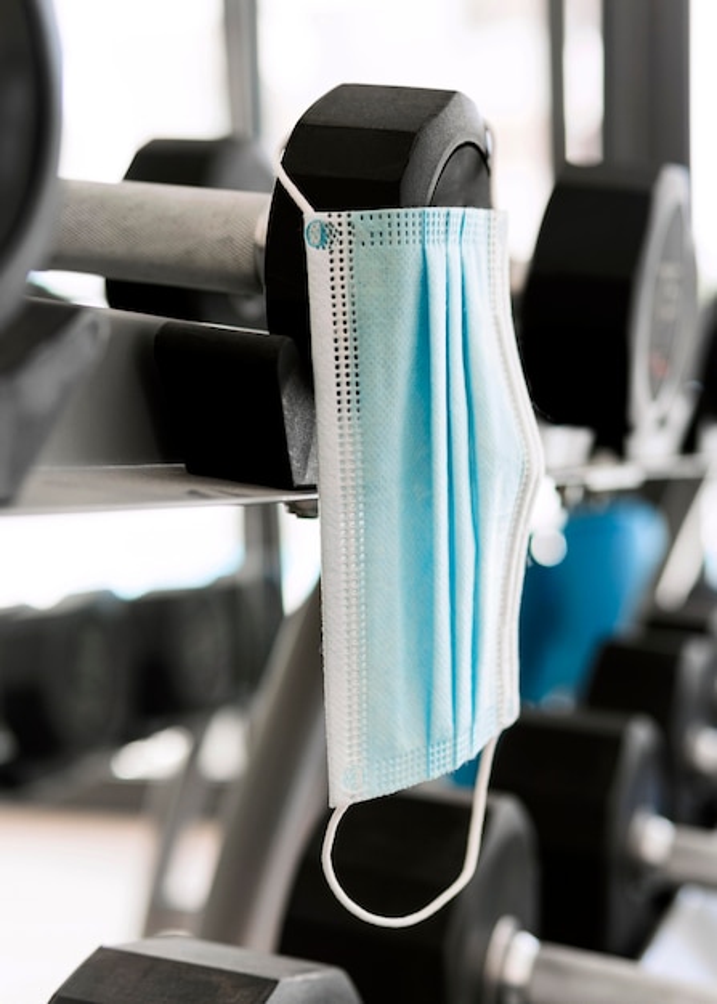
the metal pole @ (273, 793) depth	82.0 centimeters.
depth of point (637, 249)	86.6 centimeters.
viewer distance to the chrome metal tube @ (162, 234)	65.9 centimeters.
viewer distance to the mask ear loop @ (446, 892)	65.8 centimeters.
